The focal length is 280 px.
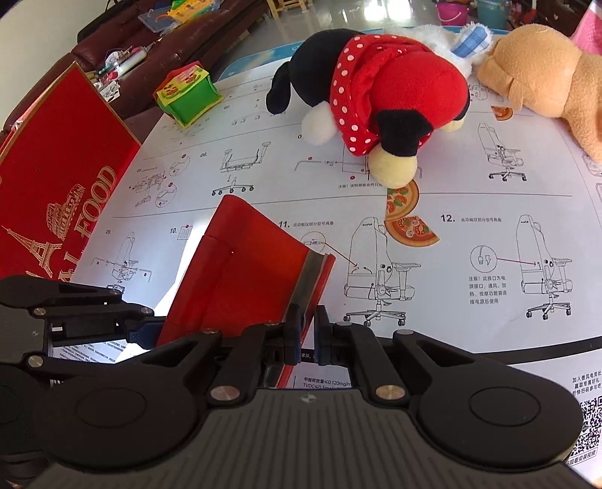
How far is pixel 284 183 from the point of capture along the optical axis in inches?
10.36

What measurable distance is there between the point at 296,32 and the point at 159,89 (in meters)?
1.84

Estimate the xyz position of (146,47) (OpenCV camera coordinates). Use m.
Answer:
(-1.037, -1.262, 1.251)

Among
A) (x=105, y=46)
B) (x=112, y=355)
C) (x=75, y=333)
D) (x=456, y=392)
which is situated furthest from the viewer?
(x=105, y=46)

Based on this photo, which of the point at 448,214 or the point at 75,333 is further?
the point at 448,214

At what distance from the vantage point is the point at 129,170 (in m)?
0.38

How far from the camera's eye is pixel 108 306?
0.12 metres

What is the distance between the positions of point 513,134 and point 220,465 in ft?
1.04

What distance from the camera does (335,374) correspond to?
173 millimetres

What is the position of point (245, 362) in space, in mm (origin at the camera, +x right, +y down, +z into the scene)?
(-17, 32, 71)

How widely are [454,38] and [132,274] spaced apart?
1.438 feet

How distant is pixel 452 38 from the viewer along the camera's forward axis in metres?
0.20

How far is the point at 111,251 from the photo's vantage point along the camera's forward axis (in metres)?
0.30

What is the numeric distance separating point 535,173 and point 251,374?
0.883 ft

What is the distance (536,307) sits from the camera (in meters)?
0.15

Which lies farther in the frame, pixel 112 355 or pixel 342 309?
pixel 112 355

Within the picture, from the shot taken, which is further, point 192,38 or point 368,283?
point 192,38

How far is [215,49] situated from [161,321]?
196.0 centimetres

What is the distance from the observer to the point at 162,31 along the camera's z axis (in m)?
1.46

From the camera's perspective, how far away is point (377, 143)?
8.01 inches

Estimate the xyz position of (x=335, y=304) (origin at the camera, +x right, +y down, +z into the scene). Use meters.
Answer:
(0.019, 0.042, 0.195)

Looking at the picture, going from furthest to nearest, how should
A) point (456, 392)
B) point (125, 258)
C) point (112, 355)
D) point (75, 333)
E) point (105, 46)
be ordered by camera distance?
point (105, 46), point (125, 258), point (112, 355), point (75, 333), point (456, 392)

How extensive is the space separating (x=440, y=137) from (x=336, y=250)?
0.493 feet
